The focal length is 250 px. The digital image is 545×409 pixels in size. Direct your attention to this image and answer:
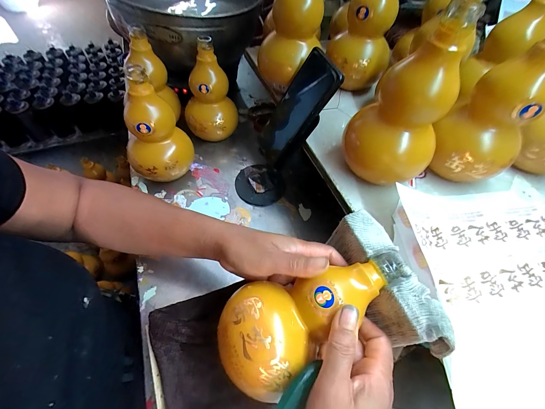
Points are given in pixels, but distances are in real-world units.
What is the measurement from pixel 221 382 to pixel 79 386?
126 millimetres

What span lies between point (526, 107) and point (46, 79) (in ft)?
5.03

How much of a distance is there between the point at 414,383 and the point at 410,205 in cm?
23.6

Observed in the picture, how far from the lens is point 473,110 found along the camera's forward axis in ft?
0.93

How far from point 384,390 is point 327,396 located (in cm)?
4.8

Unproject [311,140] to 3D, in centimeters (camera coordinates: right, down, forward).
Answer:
(5.5, -9.1, 35.4)

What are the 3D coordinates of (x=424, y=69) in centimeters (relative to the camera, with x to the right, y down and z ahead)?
(13.4, -11.9, 22.1)

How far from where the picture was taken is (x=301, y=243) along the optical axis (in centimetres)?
25.7

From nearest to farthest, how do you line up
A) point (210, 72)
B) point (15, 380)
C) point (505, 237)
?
point (15, 380), point (505, 237), point (210, 72)

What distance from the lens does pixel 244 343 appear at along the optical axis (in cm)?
20.1

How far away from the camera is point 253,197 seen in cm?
44.2

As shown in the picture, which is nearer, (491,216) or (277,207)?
(491,216)

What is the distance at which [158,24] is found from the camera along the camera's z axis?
41.8 centimetres

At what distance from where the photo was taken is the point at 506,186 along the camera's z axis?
1.109ft

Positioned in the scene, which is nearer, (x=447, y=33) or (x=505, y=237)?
(x=447, y=33)

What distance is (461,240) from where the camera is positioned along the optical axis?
28.2 cm

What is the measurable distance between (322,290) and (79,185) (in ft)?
1.00

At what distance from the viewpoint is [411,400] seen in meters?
0.31

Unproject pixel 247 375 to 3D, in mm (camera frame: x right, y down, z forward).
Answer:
(-20, 136, 199)

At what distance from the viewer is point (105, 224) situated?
0.932 ft

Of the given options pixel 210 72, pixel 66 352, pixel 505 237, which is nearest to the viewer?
pixel 66 352

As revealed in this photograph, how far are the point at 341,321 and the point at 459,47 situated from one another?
9.53 inches

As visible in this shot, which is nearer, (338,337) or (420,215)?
(338,337)
